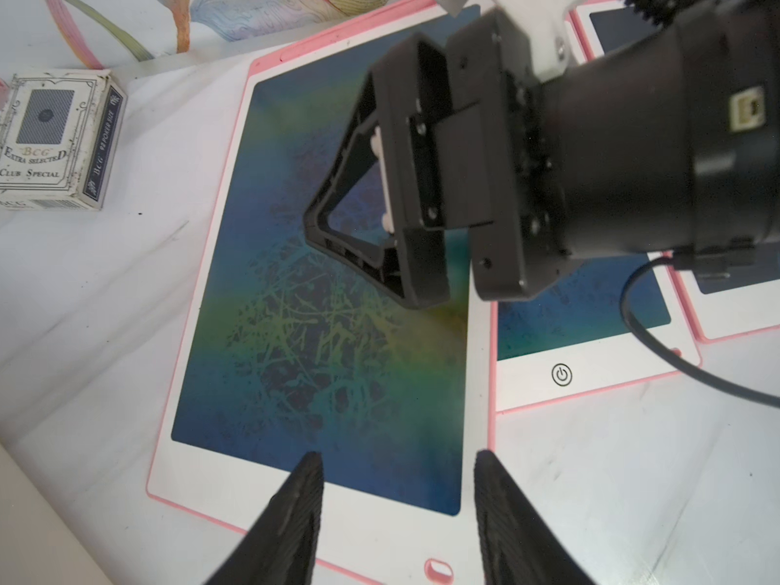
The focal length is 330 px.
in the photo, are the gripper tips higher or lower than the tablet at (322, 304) lower
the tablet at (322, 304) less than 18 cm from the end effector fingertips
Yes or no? yes
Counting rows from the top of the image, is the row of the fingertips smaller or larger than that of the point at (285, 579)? smaller
